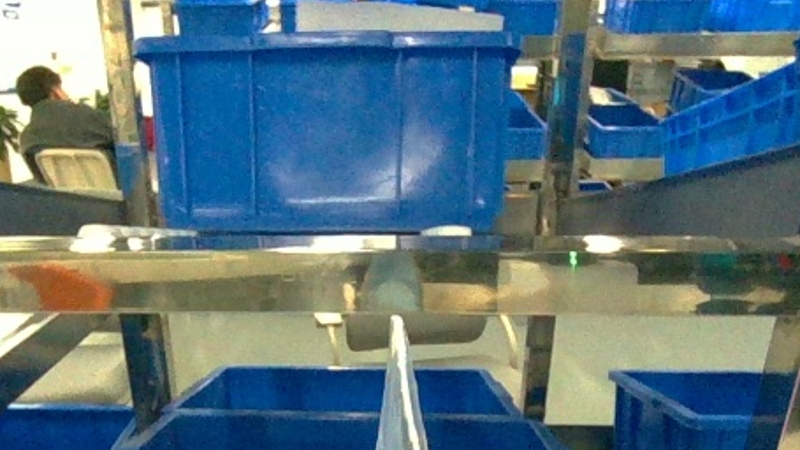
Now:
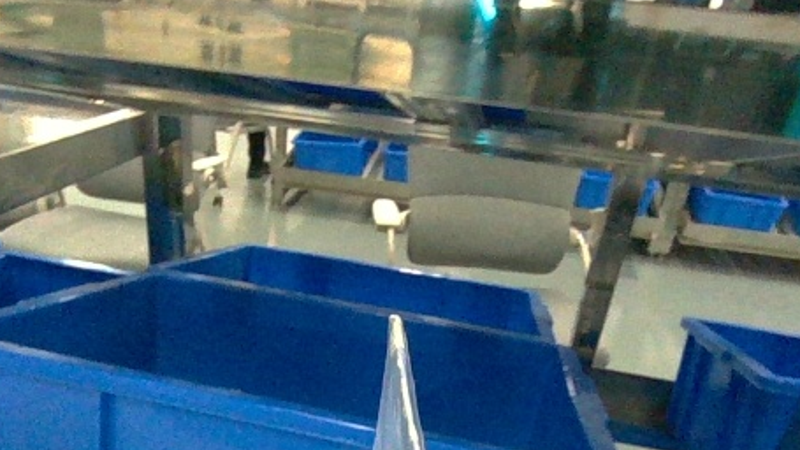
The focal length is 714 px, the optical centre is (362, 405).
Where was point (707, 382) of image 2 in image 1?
[643, 425]
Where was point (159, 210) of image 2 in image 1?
[141, 350]
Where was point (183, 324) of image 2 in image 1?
out of view
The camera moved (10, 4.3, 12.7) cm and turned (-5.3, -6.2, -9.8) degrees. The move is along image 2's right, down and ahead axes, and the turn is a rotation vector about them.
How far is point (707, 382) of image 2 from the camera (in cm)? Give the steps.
Match in image 1: (643, 425)
Lens distortion: small
With the camera's turn undone = (643, 425) rotated by (5.3, 6.2, 9.8) degrees = (733, 415)
Disparity in y = 415 − 382 = 33 px
Pixels from centre = 415 − 405 = 10 px
Depth = (focal length × move down − pixels from centre × move ahead) ÷ disparity = (714 × 4.3 − 10 × 12.7) ÷ 33 = (3070.2 − 127) ÷ 33 = 2943.2 ÷ 33 = 89.2 cm
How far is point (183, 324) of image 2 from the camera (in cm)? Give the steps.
Match in image 1: out of view, so can't triangulate
Depth by eye ≈ 80.1 cm
